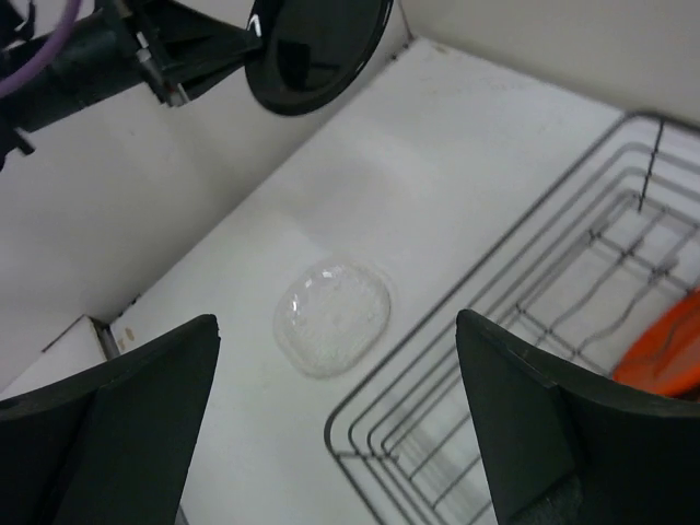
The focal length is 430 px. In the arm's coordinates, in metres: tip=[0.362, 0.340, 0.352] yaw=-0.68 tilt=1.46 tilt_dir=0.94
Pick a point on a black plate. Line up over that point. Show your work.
Black plate: at (319, 41)
Where the gripper would land: (468, 461)
Offset right in the image ≈ -0.029 m
Offset up in the image ≈ 0.239 m
Image right, in the arm's axes = (cos(yaw), sin(yaw)) = (cos(-0.68), sin(-0.68)) = (0.778, -0.629)
Image up, in the arm's axes = (-sin(yaw), cos(yaw)) = (0.629, 0.778)
Move = offset right · image right + offset up · image up = -0.029 · (0.778, -0.629) + 0.239 · (0.629, 0.778) = (0.128, 0.204) m
New position = tip + move = (0.362, 0.340) + (0.128, 0.204) = (0.490, 0.544) m
Length of the move = √(0.128² + 0.204²) = 0.241 m
Lined up before moving (within 0.02 m)? 0.241 ≥ 0.02, so no
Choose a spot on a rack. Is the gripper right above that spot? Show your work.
Rack: at (602, 256)
Where the gripper would land: (468, 461)
Offset right in the image ≈ 0.164 m
Offset up in the image ≈ 0.182 m
Image right, in the arm's axes = (cos(yaw), sin(yaw)) = (cos(-0.68), sin(-0.68)) = (0.778, -0.629)
Image up, in the arm's axes = (-sin(yaw), cos(yaw)) = (0.629, 0.778)
Move = offset right · image right + offset up · image up = 0.164 · (0.778, -0.629) + 0.182 · (0.629, 0.778) = (0.242, 0.038) m
New position = tip + move = (0.362, 0.340) + (0.242, 0.038) = (0.604, 0.378) m
Length of the move = √(0.242² + 0.038²) = 0.245 m
Lined up (within 0.02 m)? 0.245 ≥ 0.02, so no
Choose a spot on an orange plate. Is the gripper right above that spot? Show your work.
Orange plate: at (660, 365)
Where the gripper would land: (468, 461)
Offset right in the image ≈ 0.158 m
Offset up in the image ≈ 0.045 m
Image right, in the arm's axes = (cos(yaw), sin(yaw)) = (cos(-0.68), sin(-0.68)) = (0.778, -0.629)
Image up, in the arm's axes = (-sin(yaw), cos(yaw)) = (0.629, 0.778)
Move = offset right · image right + offset up · image up = 0.158 · (0.778, -0.629) + 0.045 · (0.629, 0.778) = (0.151, -0.064) m
New position = tip + move = (0.362, 0.340) + (0.151, -0.064) = (0.513, 0.276) m
Length of the move = √(0.151² + (-0.064)²) = 0.164 m
Lined up (within 0.02 m)? 0.164 ≥ 0.02, so no
